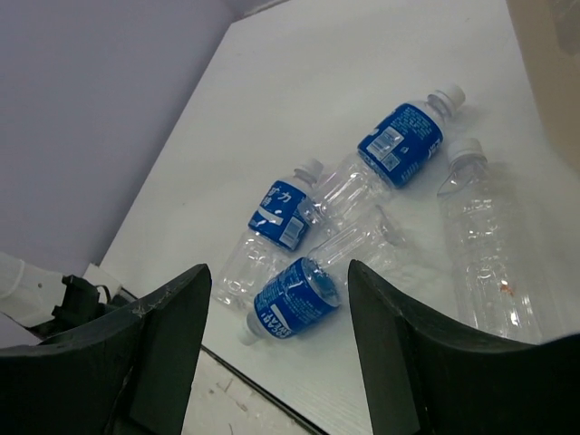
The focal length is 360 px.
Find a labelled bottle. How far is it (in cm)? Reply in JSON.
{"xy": [299, 299], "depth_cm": 34.5}
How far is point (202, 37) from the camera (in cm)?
90.9
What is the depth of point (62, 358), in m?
0.053
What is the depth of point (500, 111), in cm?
35.8
